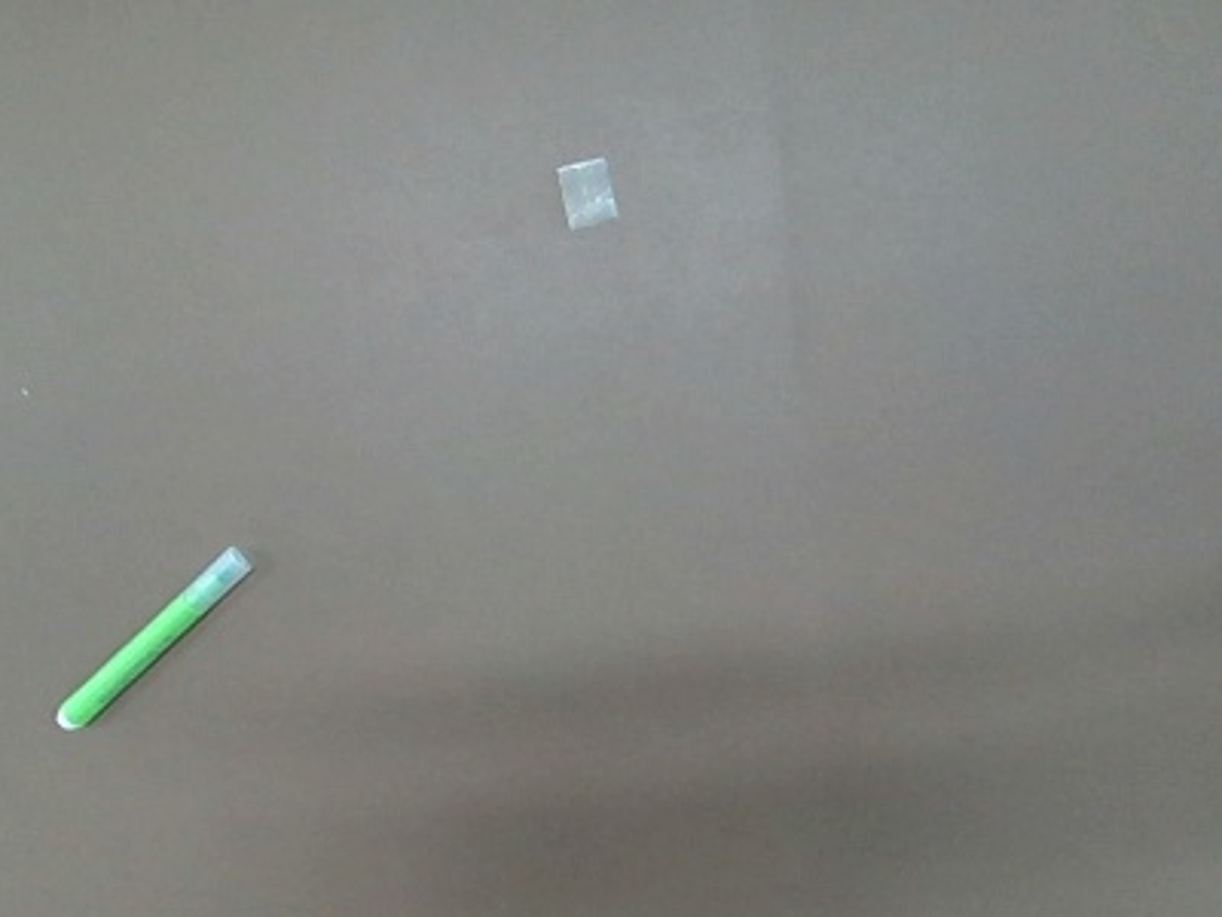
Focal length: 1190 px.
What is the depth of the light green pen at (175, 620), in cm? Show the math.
Real size: about 13.5 cm
Opposite edges: (60, 727), (244, 556)
Size in pixels = sqrt((244 - 60)^2 + (727 - 556)^2) = 251 px
Depth = focal length * real size / size in pixels = 1190 * 13.5 / 251 = 64.0 cm
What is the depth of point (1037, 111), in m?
0.547
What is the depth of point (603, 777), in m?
0.600
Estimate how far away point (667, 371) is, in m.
0.576
